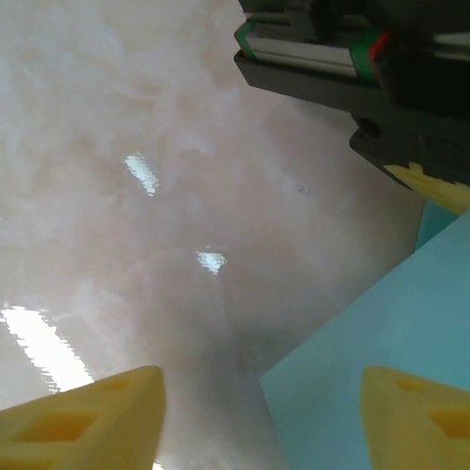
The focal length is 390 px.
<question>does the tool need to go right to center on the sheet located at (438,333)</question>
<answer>yes</answer>
